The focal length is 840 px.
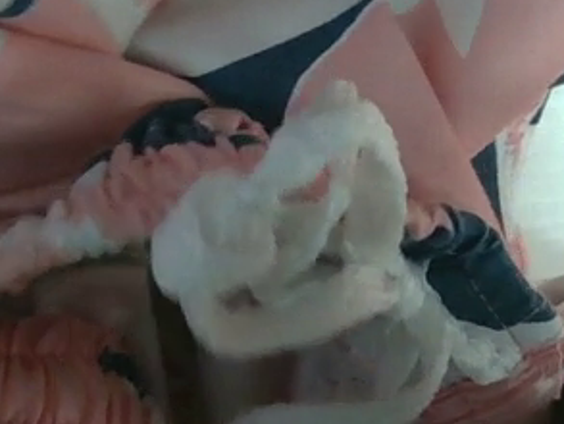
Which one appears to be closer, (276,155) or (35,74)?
(276,155)

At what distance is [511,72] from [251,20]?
0.039 meters

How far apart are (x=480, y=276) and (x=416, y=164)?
17 millimetres

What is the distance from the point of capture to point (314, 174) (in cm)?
9.1

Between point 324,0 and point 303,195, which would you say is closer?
point 303,195

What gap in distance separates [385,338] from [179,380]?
0.089ft

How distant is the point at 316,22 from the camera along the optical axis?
0.124 m

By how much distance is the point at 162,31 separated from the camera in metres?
0.123

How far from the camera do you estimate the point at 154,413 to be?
3.99 inches

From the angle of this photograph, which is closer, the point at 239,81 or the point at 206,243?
the point at 206,243

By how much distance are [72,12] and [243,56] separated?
0.023 meters

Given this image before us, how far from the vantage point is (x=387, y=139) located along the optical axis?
9.7 centimetres

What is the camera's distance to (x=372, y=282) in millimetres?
98

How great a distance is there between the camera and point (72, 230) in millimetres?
100

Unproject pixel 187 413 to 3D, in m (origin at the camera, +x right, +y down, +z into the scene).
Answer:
(-0.012, 0.026, 0.109)

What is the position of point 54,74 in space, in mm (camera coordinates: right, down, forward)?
(-30, -18, 118)

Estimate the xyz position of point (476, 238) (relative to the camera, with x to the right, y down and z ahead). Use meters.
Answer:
(0.026, 0.003, 0.110)

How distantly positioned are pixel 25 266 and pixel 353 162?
0.039 metres

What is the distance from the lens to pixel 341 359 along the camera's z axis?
105 millimetres

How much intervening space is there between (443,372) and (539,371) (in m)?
0.023

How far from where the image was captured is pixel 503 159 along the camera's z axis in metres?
0.162
